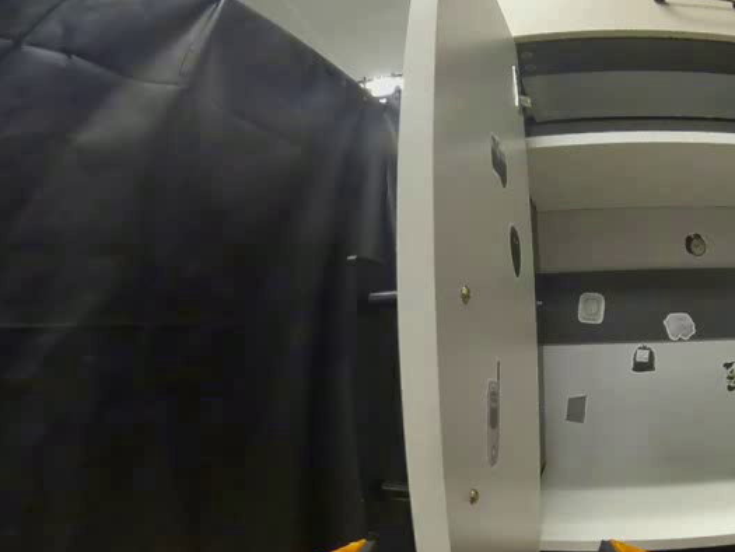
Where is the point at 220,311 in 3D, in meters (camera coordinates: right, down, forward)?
(-0.213, 0.049, 0.620)

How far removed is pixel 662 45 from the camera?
374 mm

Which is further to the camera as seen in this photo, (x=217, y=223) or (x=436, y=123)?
(x=217, y=223)

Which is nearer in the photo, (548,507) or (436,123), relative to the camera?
(436,123)

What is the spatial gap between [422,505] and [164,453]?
1.536ft

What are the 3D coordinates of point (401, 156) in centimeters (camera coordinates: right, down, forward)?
(1.0, -5.1, 16.2)

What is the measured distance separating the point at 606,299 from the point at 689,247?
14.9 centimetres

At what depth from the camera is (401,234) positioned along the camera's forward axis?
0.156m

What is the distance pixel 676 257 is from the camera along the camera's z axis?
498mm

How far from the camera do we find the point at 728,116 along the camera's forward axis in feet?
1.564

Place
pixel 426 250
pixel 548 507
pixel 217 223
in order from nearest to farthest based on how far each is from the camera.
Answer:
pixel 426 250, pixel 548 507, pixel 217 223

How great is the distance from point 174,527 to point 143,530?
0.049 metres

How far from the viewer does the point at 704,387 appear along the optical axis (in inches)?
17.57

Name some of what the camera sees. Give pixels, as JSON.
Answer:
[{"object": "shoe cabinet", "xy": [702, 9]}]

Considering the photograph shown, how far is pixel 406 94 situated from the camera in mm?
168

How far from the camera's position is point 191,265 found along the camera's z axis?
1.924 feet

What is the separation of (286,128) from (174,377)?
52.5 cm

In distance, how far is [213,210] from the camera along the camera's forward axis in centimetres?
63.3
